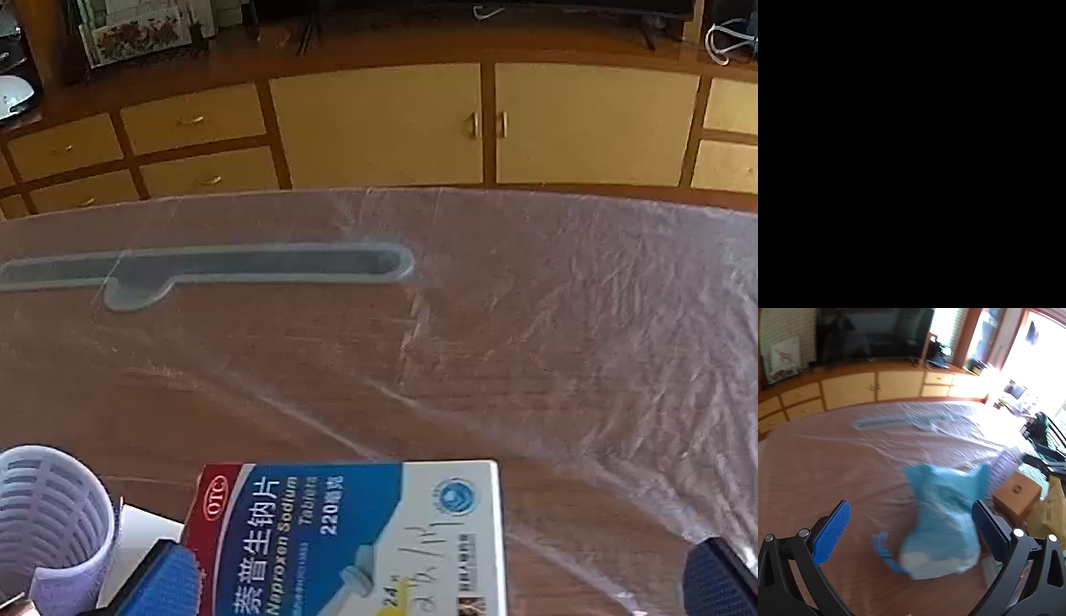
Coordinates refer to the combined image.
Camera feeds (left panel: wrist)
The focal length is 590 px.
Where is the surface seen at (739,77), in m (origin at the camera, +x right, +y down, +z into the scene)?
(0.926, -0.655, 1.274)

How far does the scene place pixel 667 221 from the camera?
27.6 centimetres

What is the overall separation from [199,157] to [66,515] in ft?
5.209

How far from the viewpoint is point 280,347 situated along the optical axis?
0.240 meters

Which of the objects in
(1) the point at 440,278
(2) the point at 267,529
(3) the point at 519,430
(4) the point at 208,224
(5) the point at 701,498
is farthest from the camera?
(4) the point at 208,224

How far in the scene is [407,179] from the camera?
5.311ft

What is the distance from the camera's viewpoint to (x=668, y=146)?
1.448m

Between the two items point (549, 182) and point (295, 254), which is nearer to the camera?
point (295, 254)

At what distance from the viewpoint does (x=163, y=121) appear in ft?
5.005

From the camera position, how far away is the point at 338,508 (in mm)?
141

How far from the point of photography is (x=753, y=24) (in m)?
1.278

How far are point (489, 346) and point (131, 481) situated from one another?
0.146 m

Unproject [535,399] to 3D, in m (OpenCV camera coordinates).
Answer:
(0.056, 0.032, 0.205)

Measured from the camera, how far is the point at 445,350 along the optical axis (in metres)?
0.227

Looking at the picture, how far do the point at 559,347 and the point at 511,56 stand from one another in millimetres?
1321

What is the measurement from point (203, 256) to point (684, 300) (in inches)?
9.16

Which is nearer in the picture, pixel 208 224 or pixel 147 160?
pixel 208 224

